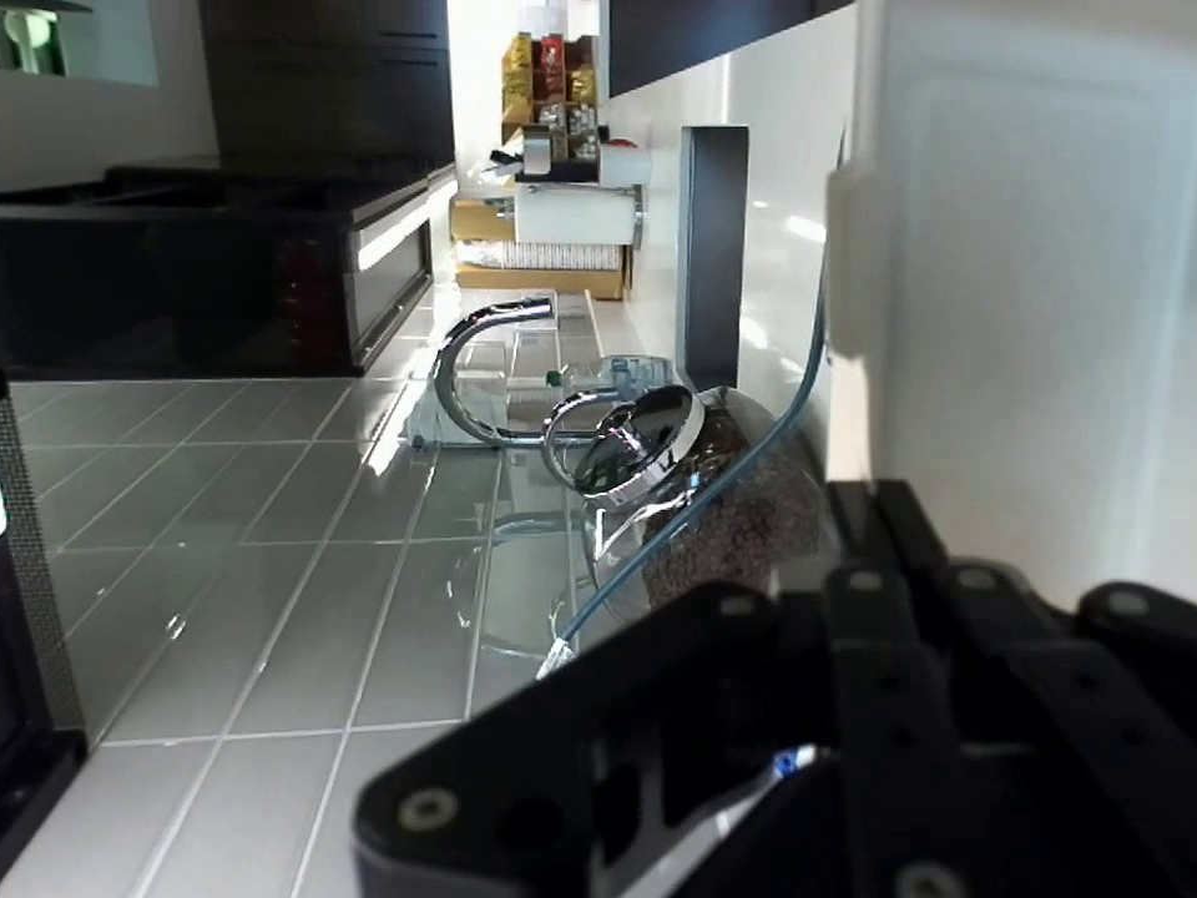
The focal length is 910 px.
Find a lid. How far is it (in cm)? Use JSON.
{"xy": [648, 432], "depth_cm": 76.7}
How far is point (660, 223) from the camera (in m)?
1.943
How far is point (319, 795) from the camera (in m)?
0.741
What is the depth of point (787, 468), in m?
0.750
